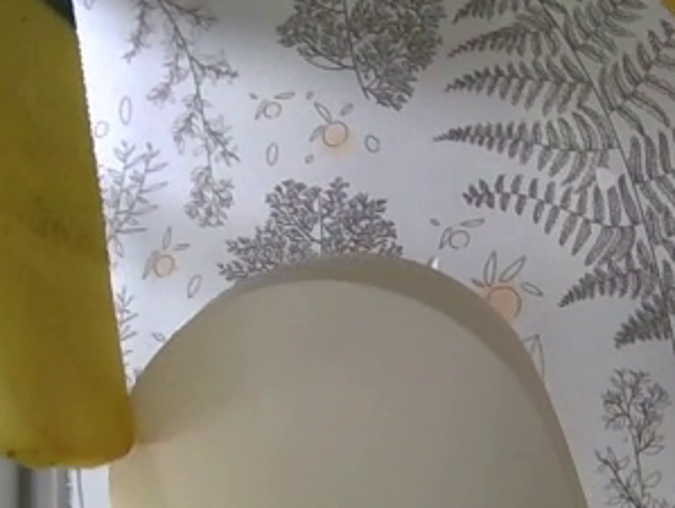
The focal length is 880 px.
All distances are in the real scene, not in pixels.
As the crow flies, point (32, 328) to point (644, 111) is 23.4 cm.
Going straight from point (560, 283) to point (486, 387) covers 19.5 cm.
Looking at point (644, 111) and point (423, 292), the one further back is point (644, 111).
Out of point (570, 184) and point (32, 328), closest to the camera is point (32, 328).
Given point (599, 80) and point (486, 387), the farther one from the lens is point (599, 80).
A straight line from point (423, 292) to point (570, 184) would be 20.4 cm long.
